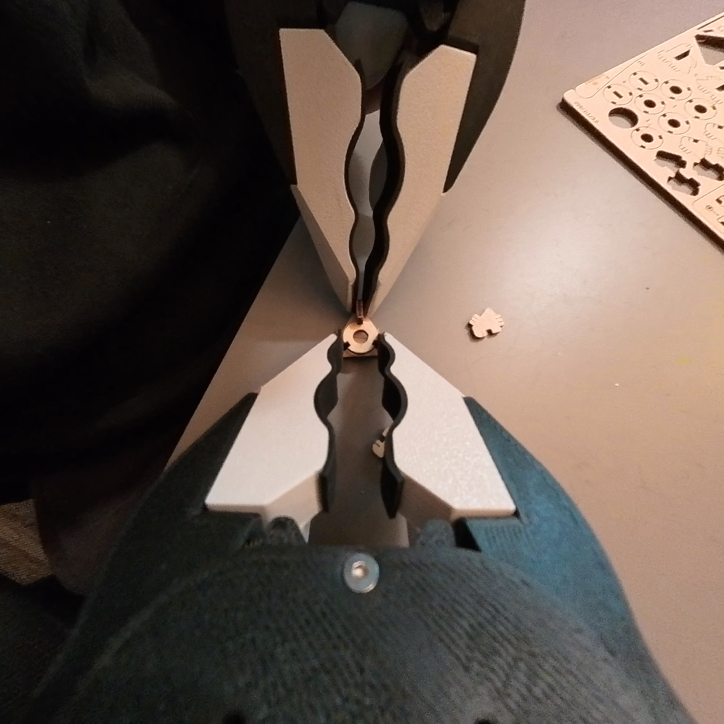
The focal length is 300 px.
the point at x=701, y=159 distance from viewpoint: 177 mm
which nearer the point at x=175, y=26 or the point at x=419, y=89: the point at x=419, y=89
the point at x=88, y=319 camera range: 136 mm
